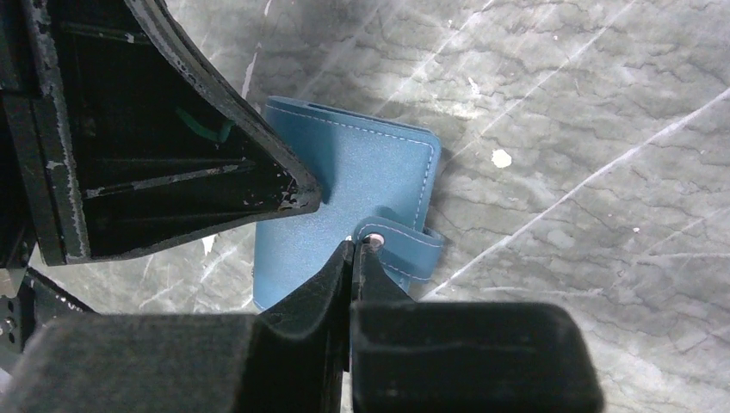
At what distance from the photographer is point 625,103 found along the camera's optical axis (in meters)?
0.127

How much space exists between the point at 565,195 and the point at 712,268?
0.184ft

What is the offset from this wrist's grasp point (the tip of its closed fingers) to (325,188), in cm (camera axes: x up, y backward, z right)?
(2.5, -0.6, -1.3)

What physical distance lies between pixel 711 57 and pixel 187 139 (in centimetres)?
16.4

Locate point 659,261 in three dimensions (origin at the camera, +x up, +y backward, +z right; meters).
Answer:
(-0.021, -0.138, 0.107)

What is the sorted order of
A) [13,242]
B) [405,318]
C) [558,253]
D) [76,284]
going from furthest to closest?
[76,284], [558,253], [13,242], [405,318]

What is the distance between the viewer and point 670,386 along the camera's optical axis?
149mm

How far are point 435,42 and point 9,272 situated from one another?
0.469 feet

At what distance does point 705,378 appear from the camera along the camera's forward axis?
144 mm

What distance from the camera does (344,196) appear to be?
0.153 meters

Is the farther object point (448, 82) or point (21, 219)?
point (448, 82)

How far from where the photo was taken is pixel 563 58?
130mm

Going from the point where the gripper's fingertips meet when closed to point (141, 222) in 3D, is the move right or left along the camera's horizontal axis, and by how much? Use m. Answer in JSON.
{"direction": "left", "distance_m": 0.065}

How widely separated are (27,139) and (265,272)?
0.372ft

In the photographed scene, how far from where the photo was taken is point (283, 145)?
0.131 metres

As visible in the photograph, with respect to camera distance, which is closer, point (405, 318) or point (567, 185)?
point (405, 318)

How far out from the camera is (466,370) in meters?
0.031

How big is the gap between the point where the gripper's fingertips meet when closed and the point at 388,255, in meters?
0.013

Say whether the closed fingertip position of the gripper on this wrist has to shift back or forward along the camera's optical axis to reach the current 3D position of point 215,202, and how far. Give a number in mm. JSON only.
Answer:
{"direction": "back", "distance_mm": 23}

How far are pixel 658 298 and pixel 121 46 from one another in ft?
0.628

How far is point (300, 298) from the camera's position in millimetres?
91

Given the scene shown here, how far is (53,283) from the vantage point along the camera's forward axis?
10.97 inches

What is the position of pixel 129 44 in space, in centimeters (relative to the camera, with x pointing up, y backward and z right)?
(3.7, -8.6, -5.7)

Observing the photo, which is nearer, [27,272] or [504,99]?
[504,99]

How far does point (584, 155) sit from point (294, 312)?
117 mm

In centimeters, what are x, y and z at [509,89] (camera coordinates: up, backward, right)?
(4.3, -13.8, 5.1)

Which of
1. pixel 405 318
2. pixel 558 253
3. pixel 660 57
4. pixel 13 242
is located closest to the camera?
pixel 405 318
